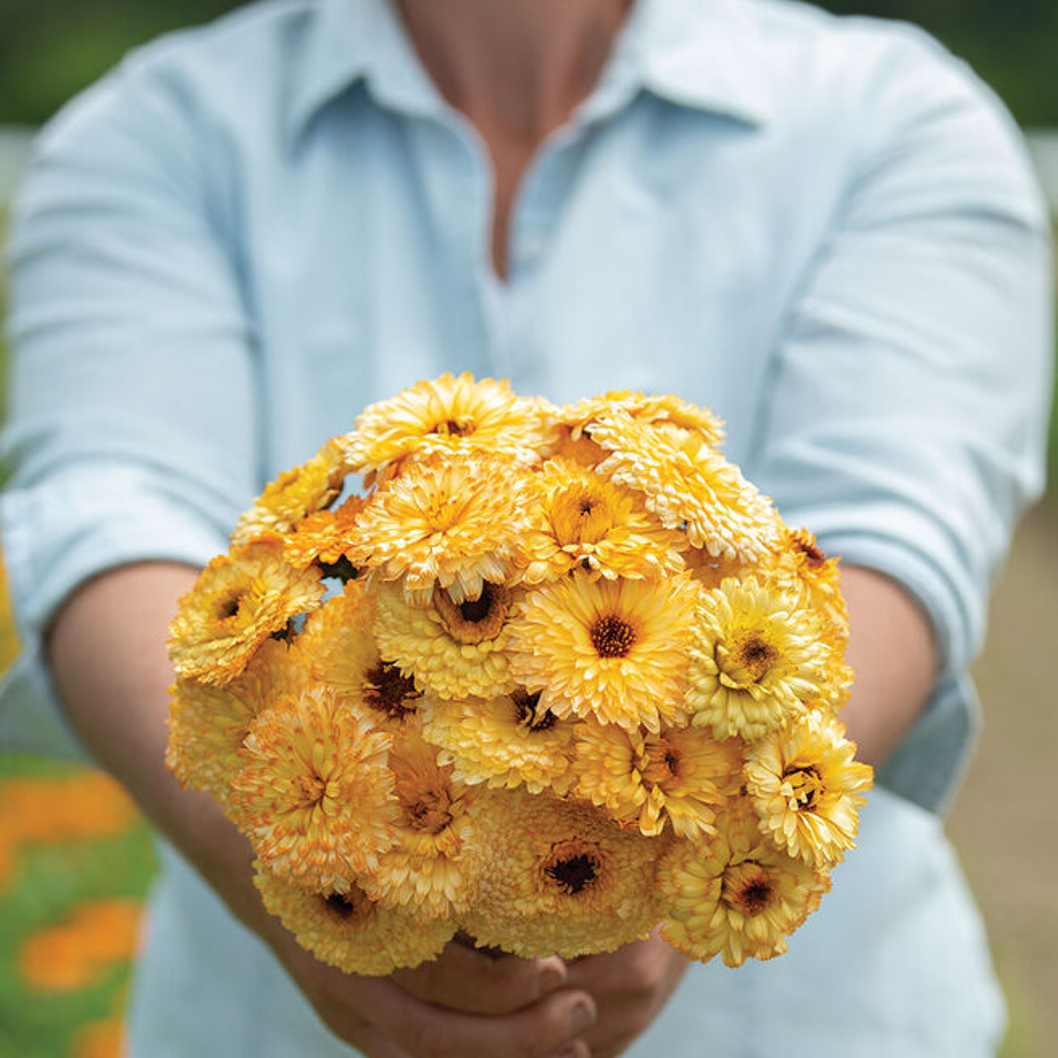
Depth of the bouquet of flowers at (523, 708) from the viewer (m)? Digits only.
0.808
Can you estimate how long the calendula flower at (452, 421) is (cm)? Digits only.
7.2
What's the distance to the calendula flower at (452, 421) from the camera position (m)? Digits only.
0.863
